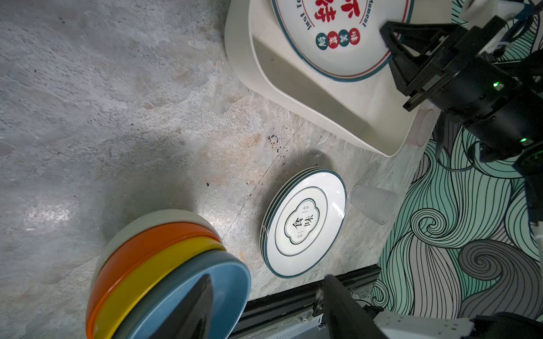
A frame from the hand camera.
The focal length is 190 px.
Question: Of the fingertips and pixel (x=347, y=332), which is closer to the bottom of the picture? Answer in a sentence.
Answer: Pixel (x=347, y=332) is nearer the bottom of the picture than the fingertips.

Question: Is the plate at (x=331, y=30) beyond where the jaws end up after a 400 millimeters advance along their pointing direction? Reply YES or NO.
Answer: NO.

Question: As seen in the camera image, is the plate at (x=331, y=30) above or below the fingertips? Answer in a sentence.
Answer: In the camera image, the plate at (x=331, y=30) is above the fingertips.

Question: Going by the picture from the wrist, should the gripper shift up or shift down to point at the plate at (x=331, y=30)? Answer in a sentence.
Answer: Shift up.

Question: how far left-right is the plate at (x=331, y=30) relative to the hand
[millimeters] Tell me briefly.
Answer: Close to 83 millimeters to the right.

